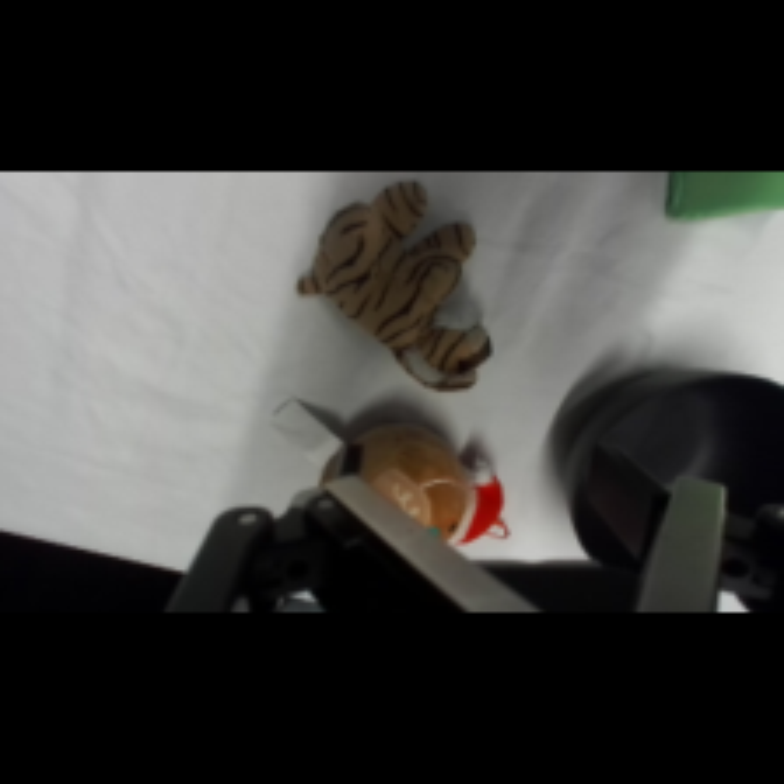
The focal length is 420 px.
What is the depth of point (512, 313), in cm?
31.7
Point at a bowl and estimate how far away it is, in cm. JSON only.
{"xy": [673, 439], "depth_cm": 35.2}
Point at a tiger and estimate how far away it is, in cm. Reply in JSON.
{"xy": [400, 281], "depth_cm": 24.6}
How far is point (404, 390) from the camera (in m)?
0.335
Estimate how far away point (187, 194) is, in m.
0.279
